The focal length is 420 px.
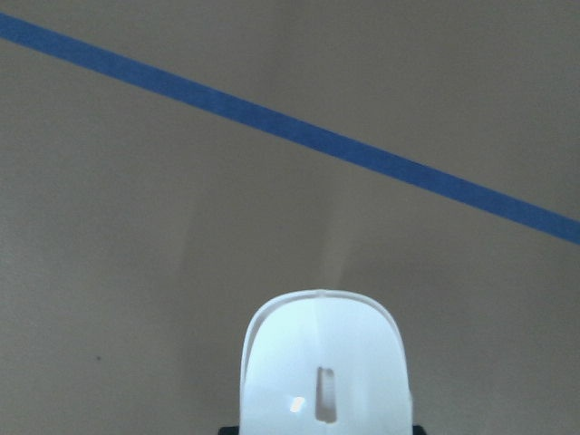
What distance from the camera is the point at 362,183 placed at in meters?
0.20

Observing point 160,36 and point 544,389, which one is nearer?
point 160,36

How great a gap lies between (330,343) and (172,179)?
0.10 m

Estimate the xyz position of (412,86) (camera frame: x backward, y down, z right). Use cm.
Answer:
(-19.7, -6.2, 5.7)

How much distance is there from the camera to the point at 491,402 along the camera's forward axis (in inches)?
8.35

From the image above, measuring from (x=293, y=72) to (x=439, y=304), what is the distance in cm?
13.0

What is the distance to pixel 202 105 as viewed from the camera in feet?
0.63

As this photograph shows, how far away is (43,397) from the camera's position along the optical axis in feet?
0.63

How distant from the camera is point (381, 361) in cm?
15.9

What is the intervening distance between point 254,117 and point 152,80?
49mm

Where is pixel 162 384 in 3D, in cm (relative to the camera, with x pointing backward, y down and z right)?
(-19.3, 7.6, -5.8)

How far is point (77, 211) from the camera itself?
0.19 metres

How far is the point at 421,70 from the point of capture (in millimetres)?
197

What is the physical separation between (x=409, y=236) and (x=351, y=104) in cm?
6.8

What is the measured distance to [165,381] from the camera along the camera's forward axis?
19.3 centimetres

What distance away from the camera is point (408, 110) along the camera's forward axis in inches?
7.77

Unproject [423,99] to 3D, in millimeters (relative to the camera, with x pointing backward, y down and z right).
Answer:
(-197, -56, 63)

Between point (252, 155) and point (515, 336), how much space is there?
0.16 meters

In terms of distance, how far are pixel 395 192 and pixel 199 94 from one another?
102mm
